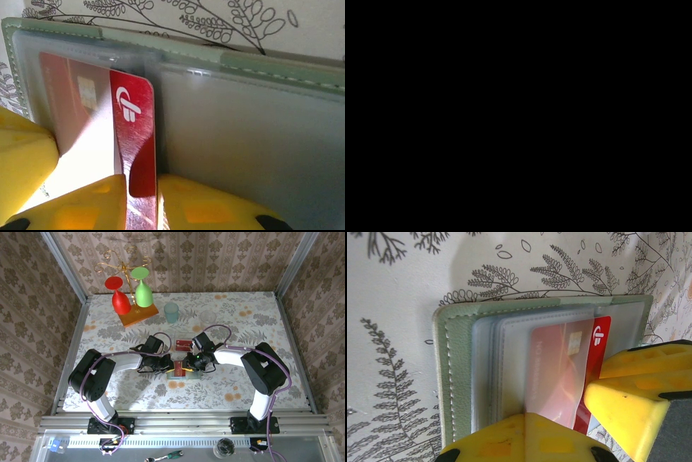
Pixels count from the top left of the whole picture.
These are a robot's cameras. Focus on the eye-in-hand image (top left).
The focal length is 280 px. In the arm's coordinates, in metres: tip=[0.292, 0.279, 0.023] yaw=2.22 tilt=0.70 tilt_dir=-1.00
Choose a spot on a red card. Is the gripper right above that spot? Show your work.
Red card: at (132, 117)
Spot straight below the gripper: (141, 187)
Gap right in the picture ≈ -0.001 m
Gap up in the picture ≈ 0.026 m
Picture right, in the arm's axes = (cos(yaw), sin(yaw)) = (cos(2.22), sin(2.22)) = (-0.605, 0.797)
Picture up, in the arm's axes = (-sin(yaw), cos(yaw)) = (-0.797, -0.605)
Move = gap right × picture right + gap up × picture up = -0.001 × (-0.605, 0.797) + 0.026 × (-0.797, -0.605) = (-0.020, -0.017) m
Goal = tip + move = (0.292, 0.279) + (-0.020, -0.017) = (0.272, 0.262) m
Length of the move = √((-0.020)² + (-0.017)²) = 0.026 m
Lined up (within 0.02 m)? 0.026 ≥ 0.02, so no
